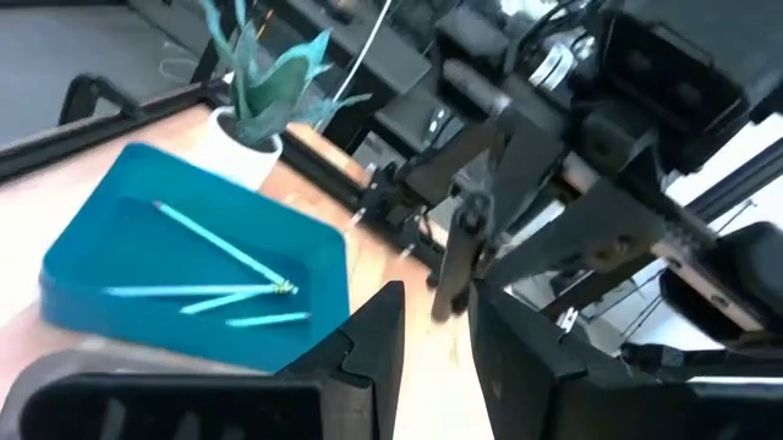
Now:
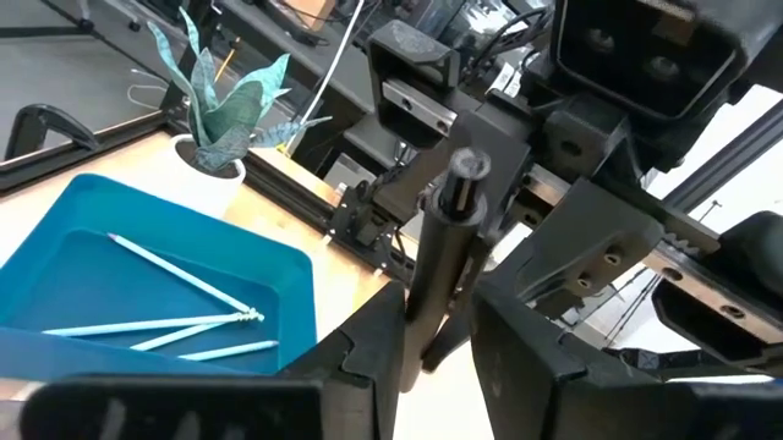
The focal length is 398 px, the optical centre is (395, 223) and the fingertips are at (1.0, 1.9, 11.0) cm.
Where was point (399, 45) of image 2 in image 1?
[462, 34]
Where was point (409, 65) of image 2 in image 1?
[468, 51]
